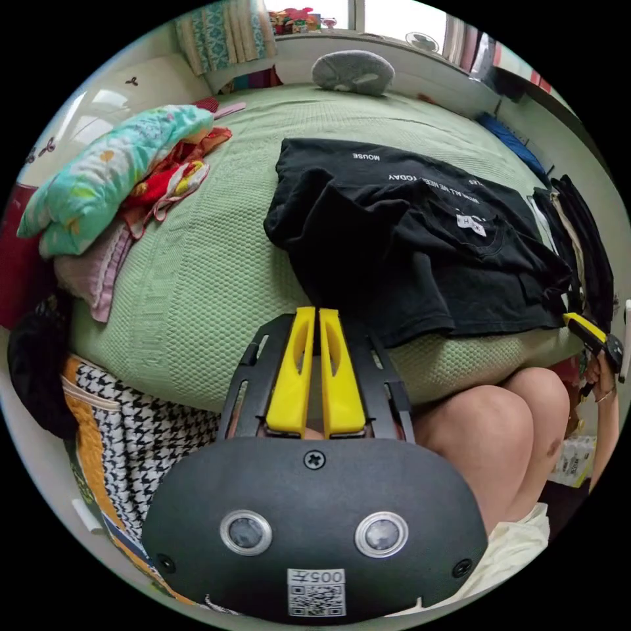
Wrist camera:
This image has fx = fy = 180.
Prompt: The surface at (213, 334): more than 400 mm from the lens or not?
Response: Nope

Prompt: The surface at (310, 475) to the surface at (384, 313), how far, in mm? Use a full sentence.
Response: From the surface at (310, 475) to the surface at (384, 313) it is 171 mm.

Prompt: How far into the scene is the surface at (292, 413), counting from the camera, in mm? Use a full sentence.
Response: In camera coordinates, the surface at (292, 413) has a depth of 66 mm.

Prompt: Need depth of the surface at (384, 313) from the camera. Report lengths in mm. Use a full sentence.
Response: From the viewpoint of this photo, the surface at (384, 313) is 188 mm away.

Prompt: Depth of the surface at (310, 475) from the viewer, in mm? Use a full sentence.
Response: The surface at (310, 475) is at a depth of 43 mm.

